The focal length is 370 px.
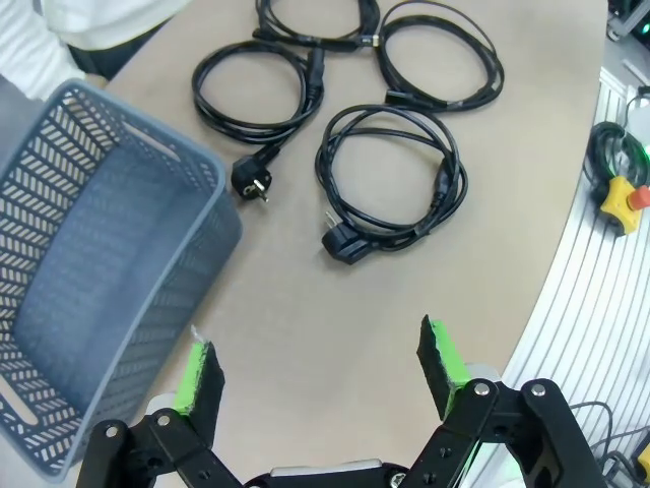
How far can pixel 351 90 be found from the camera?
408mm

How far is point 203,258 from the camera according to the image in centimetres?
29.2

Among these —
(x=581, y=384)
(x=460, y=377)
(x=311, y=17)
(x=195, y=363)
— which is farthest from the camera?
(x=581, y=384)

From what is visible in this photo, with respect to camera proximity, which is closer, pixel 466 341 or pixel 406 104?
pixel 466 341

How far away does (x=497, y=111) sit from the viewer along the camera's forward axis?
411 mm

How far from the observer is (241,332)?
1.147 ft

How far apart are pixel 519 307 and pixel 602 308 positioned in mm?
308

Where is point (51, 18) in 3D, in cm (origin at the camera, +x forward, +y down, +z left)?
(34.9, -33.7, 40.2)

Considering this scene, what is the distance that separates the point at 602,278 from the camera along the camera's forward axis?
518mm

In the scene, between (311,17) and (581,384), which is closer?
(311,17)

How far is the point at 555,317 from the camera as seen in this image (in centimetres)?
50.3

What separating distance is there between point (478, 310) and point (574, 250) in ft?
1.032

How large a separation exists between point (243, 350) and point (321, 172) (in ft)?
0.645

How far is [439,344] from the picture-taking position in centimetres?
12.4

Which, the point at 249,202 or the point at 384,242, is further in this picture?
the point at 249,202

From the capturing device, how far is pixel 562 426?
2.85 inches

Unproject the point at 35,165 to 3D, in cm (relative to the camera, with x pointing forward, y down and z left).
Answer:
(28.2, -8.5, 29.3)

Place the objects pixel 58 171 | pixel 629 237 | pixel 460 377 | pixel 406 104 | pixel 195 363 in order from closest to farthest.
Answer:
pixel 460 377 → pixel 195 363 → pixel 58 171 → pixel 406 104 → pixel 629 237

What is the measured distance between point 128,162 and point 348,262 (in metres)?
0.277

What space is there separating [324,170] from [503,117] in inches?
9.57

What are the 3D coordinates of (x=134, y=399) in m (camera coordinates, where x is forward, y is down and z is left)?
(0.294, 0.140, 0.180)

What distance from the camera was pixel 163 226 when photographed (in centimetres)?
36.5

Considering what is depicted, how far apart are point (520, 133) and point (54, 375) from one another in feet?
2.082
